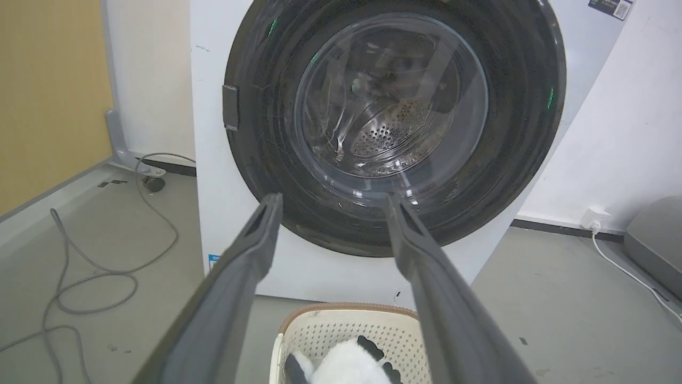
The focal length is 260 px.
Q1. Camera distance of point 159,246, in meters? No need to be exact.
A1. 0.72 meters

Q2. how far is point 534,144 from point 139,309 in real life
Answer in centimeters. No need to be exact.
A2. 83 centimeters

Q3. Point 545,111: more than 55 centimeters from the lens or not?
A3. No

